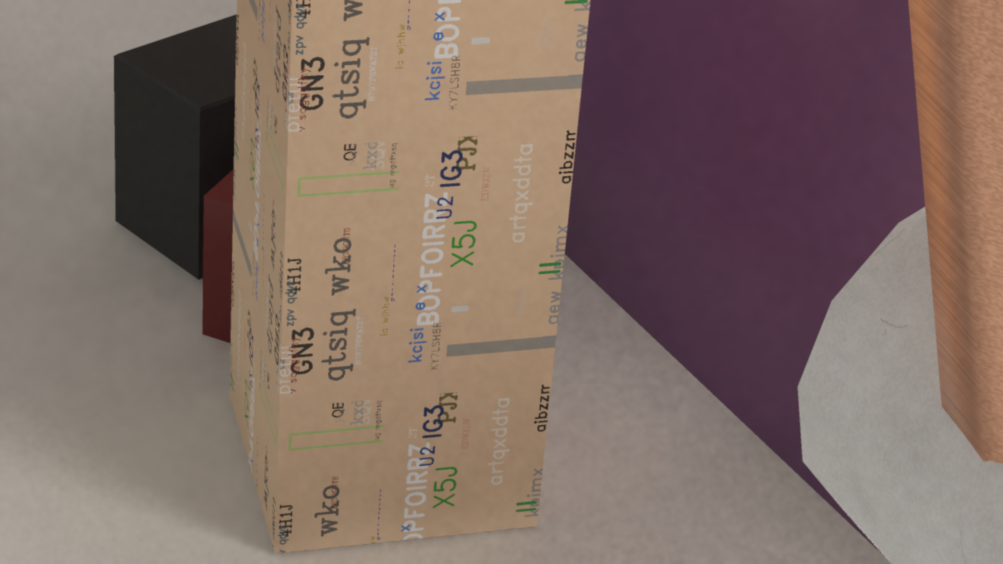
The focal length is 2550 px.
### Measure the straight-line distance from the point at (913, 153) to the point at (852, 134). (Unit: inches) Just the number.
0.9

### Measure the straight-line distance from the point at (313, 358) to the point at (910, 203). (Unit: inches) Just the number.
5.8

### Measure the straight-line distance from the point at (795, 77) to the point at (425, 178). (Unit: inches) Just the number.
4.4

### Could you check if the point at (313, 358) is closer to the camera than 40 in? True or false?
true

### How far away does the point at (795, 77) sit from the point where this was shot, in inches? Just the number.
25.4

